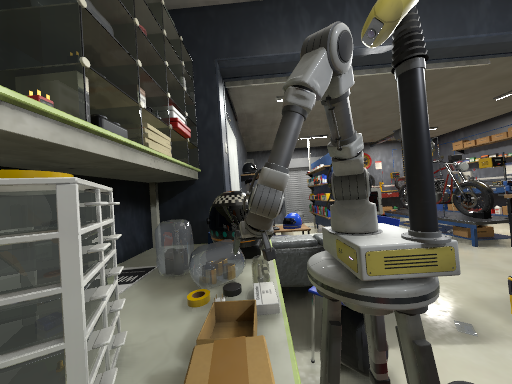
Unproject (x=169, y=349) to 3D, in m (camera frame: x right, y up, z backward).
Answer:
(-0.170, -0.309, -0.377)

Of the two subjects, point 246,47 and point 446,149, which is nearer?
point 246,47

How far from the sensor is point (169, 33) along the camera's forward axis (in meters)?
1.070

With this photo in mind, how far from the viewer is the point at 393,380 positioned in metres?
1.037

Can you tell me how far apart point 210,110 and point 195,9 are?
71.2 centimetres

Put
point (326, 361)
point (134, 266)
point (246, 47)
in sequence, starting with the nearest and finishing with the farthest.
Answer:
point (326, 361) → point (134, 266) → point (246, 47)

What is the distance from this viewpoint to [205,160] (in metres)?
1.305

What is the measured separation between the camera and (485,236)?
3149 mm

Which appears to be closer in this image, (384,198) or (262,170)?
(262,170)

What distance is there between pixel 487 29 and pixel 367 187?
176.3 cm

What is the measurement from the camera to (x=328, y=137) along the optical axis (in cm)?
570.6

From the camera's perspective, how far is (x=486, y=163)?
9.893 ft

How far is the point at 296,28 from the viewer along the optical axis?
1302 mm

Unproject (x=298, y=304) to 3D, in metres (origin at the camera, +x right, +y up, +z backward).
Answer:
(0.400, -1.059, -1.806)

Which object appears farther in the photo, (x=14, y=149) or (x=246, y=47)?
(x=246, y=47)

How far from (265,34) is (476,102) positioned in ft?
17.056

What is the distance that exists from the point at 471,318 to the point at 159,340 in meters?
2.219

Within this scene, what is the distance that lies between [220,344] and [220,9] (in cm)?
181.6

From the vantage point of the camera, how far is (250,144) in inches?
230.39

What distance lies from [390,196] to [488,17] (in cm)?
558.5

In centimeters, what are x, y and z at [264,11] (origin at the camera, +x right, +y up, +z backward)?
(5.8, 123.3, -131.1)

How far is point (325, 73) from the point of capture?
37.9cm

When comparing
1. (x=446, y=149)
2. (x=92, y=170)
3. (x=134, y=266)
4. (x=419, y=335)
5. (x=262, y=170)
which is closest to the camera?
(x=262, y=170)
